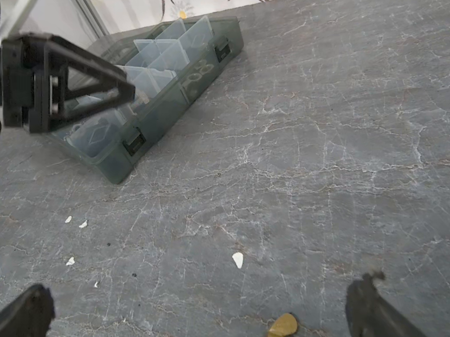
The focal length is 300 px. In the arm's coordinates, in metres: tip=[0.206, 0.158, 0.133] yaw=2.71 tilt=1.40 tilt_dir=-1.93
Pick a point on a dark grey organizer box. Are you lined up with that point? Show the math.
Dark grey organizer box: at (116, 148)
Going straight down, the gripper lands: below the picture
Error right in the picture ≈ -0.134 m
Error up in the picture ≈ 0.224 m
Picture right, in the arm's axes = (cos(yaw), sin(yaw)) = (cos(2.71), sin(2.71)) = (-0.908, 0.418)
Picture up, in the arm's axes = (-sin(yaw), cos(yaw)) = (-0.418, -0.908)
Move = error right × picture right + error up × picture up = -0.134 × (-0.908, 0.418) + 0.224 × (-0.418, -0.908) = (0.028, -0.259) m
Goal = tip + move = (0.206, 0.158) + (0.028, -0.259) = (0.234, -0.101) m
Distance to move = √(0.028² + (-0.259)²) = 0.261 m
Lined up (within 0.02 m)? 0.261 ≥ 0.02, so no
